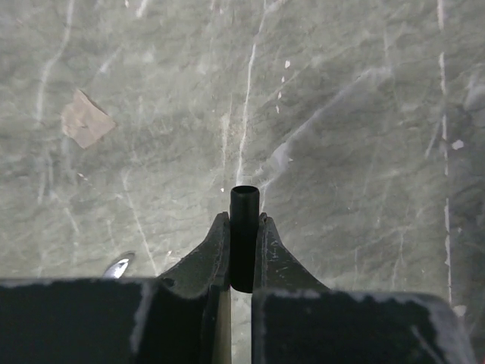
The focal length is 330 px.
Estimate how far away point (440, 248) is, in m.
0.235
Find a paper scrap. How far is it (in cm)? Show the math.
Position in the image: (86, 120)
Endpoints: (65, 105), (101, 137)
Span in pixels = sqrt((101 - 65)^2 + (137 - 105)^2) = 48 px
Real span: about 3.2 cm
Depth = focal length * real span / span in pixels = 330 * 3.2 / 48 = 22.0 cm
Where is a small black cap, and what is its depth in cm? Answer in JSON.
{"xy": [245, 200], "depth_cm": 11.9}
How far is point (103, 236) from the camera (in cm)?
24.0
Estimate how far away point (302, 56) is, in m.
0.214
